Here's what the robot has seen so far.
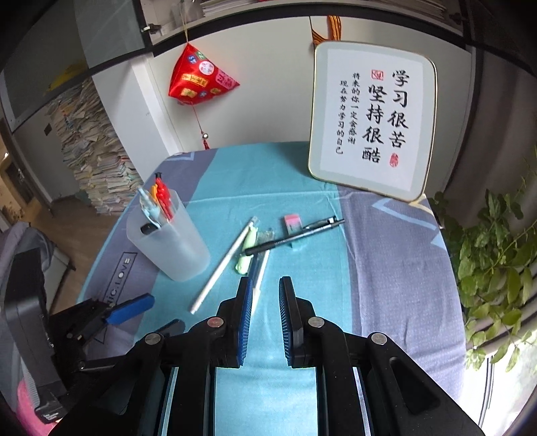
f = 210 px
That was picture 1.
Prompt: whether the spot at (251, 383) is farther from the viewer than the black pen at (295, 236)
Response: no

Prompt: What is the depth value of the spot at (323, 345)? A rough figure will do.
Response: approx. 64mm

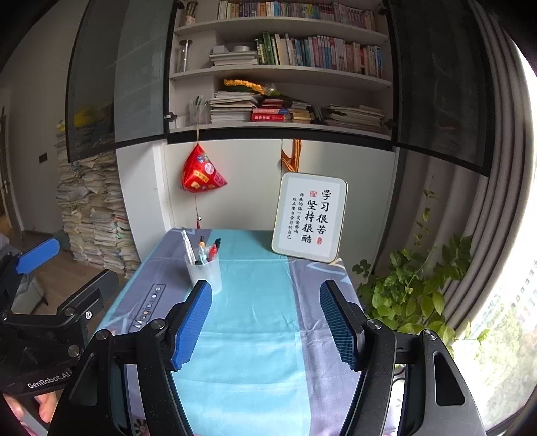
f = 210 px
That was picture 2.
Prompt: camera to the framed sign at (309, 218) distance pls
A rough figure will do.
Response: approx. 572mm

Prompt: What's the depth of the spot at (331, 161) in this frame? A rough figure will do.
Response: approx. 804mm

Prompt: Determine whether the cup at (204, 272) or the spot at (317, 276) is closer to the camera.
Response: the cup at (204, 272)

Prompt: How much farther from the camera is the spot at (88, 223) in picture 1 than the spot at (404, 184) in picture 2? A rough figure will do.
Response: 503mm

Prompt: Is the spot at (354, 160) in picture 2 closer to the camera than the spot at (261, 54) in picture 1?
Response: no

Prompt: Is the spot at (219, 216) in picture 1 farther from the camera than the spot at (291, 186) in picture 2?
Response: no

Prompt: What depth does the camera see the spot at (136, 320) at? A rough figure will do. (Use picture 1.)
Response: approx. 215mm

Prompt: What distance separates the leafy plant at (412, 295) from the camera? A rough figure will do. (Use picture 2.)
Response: approx. 536mm

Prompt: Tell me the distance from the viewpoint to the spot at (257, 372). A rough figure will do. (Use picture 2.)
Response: approx. 285mm

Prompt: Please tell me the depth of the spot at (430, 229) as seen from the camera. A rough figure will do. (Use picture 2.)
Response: approx. 619mm

